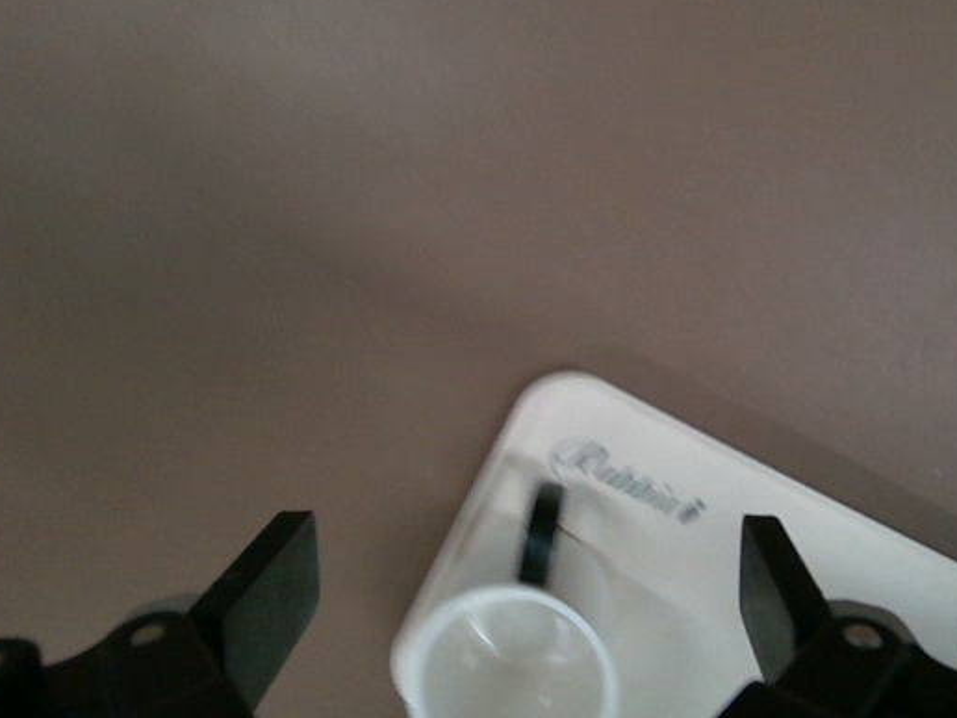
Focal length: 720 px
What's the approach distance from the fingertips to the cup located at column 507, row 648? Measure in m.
0.230 meters
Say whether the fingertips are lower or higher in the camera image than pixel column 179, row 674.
Higher
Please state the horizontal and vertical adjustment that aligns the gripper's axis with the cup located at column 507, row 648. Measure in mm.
Left by 28 millimeters; down by 169 millimeters
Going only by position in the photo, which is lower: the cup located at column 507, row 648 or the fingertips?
The cup located at column 507, row 648
